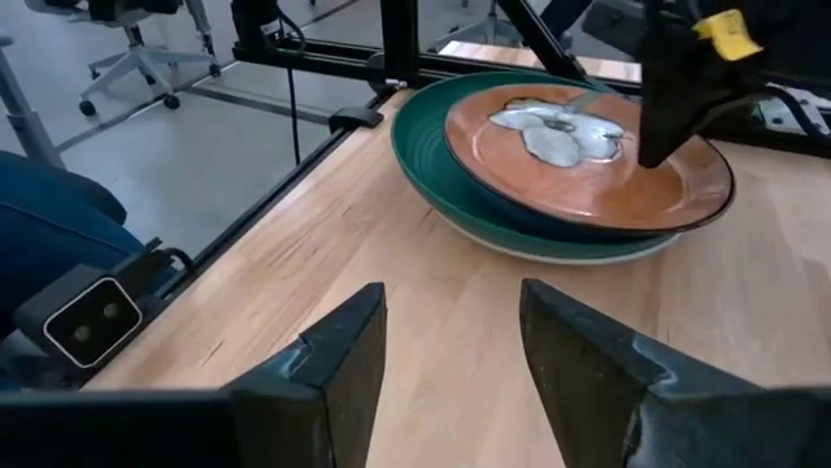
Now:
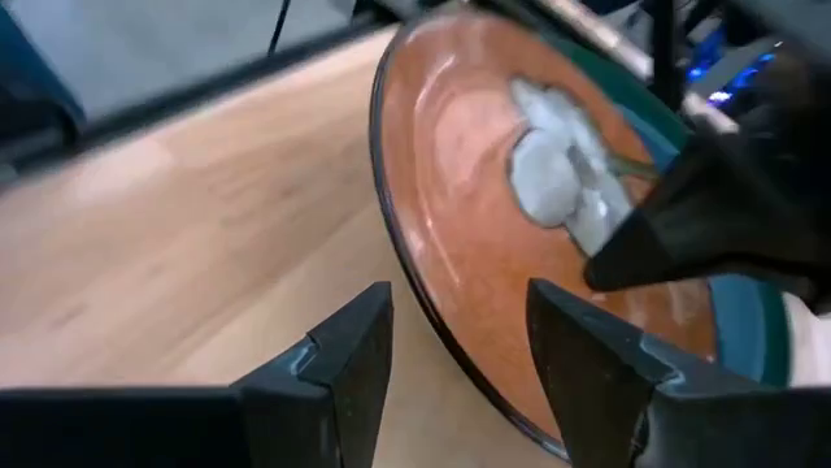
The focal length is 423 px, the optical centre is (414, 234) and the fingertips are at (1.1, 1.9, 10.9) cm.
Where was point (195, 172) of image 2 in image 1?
[259, 261]
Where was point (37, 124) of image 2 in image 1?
[170, 268]
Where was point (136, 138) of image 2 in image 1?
[223, 255]
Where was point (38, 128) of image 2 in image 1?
[174, 268]
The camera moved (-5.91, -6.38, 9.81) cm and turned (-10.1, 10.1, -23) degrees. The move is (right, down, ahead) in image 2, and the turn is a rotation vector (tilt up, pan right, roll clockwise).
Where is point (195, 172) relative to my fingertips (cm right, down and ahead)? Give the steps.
In image 1: (259, 261)
Lens distortion: small
Without the rotation = (259, 261) rotated by (10.1, -10.1, 23) degrees = (183, 102)
Parallax in y = 102 − 172 = -70 px
Pixels from centre = 102 − 234 = -132 px
Depth = (focal length × move down − pixels from centre × move ahead) / parallax = (423 × (-6.38) − (-132) × 9.81) / (-70) = (-2698.74 − (-1294.92)) / (-70) = -1403.82 / (-70) = 20.1 cm
Right of the camera = (x − centre x) × depth / focal length = (195 − 414) × 20.1 / 423 = -10.4 cm
Down from the camera = (y − centre y) × depth / focal length = (172 − 234) × 20.1 / 423 = -2.9 cm
From the fingertips = (right, down, depth) − fingertips = (-10.4, -2.9, 20.1) − (1.1, 1.9, 10.9) = (-11.5, -4.8, 9.2) cm
Between the fingers? no
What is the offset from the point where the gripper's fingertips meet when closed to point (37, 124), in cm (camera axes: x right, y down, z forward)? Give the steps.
In image 1: (170, 268)
Lens distortion: small
Without the rotation = (170, 268) rotated by (10.1, -10.1, 23) degrees = (76, 64)
Parallax in y = 64 − 124 = -60 px
Pixels from centre = 64 − 234 = -170 px
Depth = (focal length × move down − pixels from centre × move ahead) / parallax = (423 × (-6.38) − (-170) × 9.81) / (-60) = (-2698.74 − (-1667.7)) / (-60) = -1031.04 / (-60) = 17.2 cm
Right of the camera ≈ -15.6 cm
Down from the camera ≈ -4.5 cm
From the fingertips = (right, down, depth) − fingertips = (-15.6, -4.5, 17.2) − (1.1, 1.9, 10.9) = (-16.7, -6.4, 6.3) cm
Between the fingers? no
